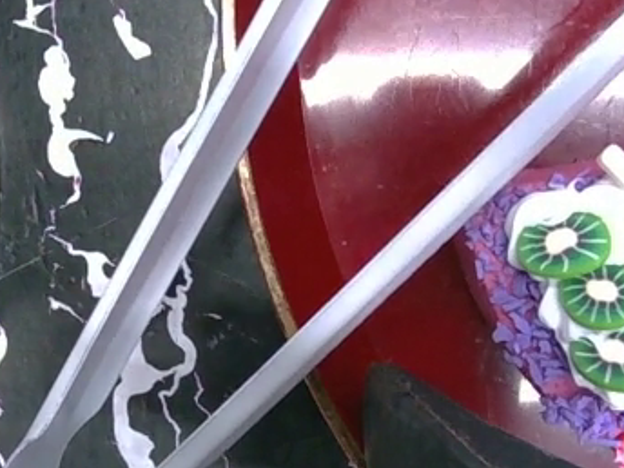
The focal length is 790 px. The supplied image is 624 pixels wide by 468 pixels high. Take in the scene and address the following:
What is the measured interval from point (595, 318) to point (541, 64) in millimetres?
57

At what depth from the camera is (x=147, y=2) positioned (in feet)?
0.550

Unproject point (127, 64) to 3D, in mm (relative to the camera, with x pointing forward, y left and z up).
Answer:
(170, 40, 37)

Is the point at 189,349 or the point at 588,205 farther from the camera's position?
the point at 189,349

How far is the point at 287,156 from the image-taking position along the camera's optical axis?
0.158 metres

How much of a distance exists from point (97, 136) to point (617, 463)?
0.121 meters

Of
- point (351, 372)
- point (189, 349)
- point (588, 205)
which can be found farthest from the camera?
point (189, 349)

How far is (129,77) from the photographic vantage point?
170 millimetres

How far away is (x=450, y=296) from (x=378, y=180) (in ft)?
0.090

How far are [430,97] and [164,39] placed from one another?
57mm

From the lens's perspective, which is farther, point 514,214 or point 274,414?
point 274,414

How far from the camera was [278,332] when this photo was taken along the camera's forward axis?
0.570ft

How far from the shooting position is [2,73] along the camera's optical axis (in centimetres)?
17.2

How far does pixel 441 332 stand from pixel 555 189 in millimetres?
43

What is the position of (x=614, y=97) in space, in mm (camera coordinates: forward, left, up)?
(158, -55, 25)

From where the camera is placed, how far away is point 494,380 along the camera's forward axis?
16.1 cm

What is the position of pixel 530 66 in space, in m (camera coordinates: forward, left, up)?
(0.161, -0.041, 0.032)

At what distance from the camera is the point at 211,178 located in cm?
13.6

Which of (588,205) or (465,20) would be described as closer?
(588,205)

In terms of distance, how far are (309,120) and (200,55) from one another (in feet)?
0.092

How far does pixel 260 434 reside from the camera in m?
0.177

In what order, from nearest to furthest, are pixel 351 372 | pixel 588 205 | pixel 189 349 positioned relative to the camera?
pixel 588 205
pixel 351 372
pixel 189 349

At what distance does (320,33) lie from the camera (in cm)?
15.9
